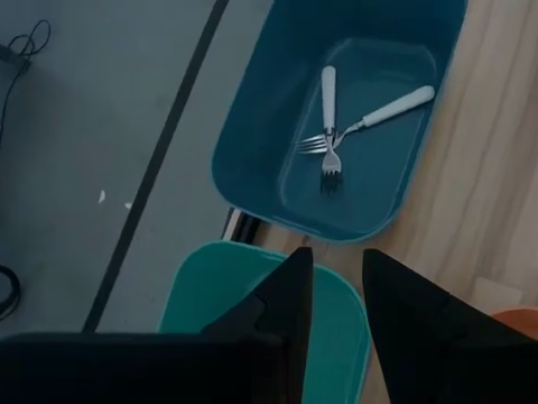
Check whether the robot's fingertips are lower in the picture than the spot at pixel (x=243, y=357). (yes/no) No.
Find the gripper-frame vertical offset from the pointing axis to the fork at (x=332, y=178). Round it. Down by 6 centimeters.
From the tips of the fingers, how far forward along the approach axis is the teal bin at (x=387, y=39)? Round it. 38 centimeters.
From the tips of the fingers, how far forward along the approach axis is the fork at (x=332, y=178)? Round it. 32 centimeters.
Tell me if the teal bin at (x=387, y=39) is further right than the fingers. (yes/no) Yes.
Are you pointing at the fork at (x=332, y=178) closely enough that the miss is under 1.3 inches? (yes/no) No.
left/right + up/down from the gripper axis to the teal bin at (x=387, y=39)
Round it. Right by 8 centimeters, up by 9 centimeters.
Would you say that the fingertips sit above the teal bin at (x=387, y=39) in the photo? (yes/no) No.
